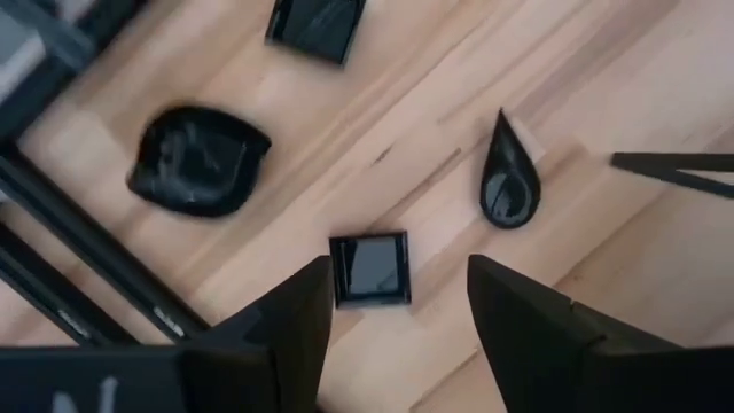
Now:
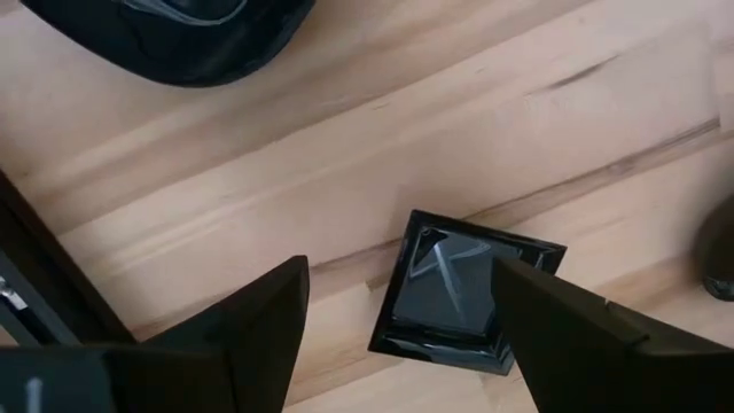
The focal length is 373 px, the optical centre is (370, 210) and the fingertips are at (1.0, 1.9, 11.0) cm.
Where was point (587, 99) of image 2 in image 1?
[393, 161]
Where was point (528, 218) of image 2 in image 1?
[393, 222]
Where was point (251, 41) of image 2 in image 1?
[240, 192]
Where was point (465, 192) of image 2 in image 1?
[357, 220]
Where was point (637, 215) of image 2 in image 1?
[445, 204]
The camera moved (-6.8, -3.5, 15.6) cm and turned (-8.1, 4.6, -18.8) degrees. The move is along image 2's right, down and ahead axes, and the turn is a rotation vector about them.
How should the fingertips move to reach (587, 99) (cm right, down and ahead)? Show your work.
In image 1: (393, 161)
Lens distortion: small
With the camera's turn undone = (393, 161) rotated by (8.1, -4.6, 18.8) degrees = (387, 113)
Disparity in x = 387 − 587 = -200 px
Pixels from centre = 387 − 370 = 17 px
Depth = (focal length × move right − pixels from centre × move ahead) / disparity = (373 × (-6.8) − 17 × 15.6) / (-200) = (-2536.4 − 265.2) / (-200) = -2801.6 / (-200) = 14.0 cm
Right of the camera ≈ 8.3 cm
Down from the camera ≈ -4.2 cm
Offset = (right, down, depth) − fingertips = (8.3, -4.2, 14.0) − (1.0, 1.9, 11.0) = (7.3, -6.1, 3.0) cm
Is that point where the fingertips would close? no
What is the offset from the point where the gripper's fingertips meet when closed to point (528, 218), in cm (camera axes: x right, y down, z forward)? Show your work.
In image 1: (393, 222)
Lens distortion: small
With the camera's turn undone = (393, 222) rotated by (8.1, -4.6, 18.8) degrees = (367, 172)
Disparity in x = 367 − 528 = -161 px
Pixels from centre = 367 − 370 = -3 px
Depth = (focal length × move right − pixels from centre × move ahead) / disparity = (373 × (-6.8) − (-3) × 15.6) / (-161) = (-2536.4 − (-46.8)) / (-161) = -2489.6 / (-161) = 15.5 cm
Right of the camera = (x − centre x) × depth / focal length = (528 − 370) × 15.5 / 373 = 6.6 cm
Down from the camera = (y − centre y) × depth / focal length = (218 − 210) × 15.5 / 373 = 0.3 cm
Offset = (right, down, depth) − fingertips = (6.6, 0.3, 15.5) − (1.0, 1.9, 11.0) = (5.6, -1.6, 4.5) cm
Is that point where the fingertips would close? no
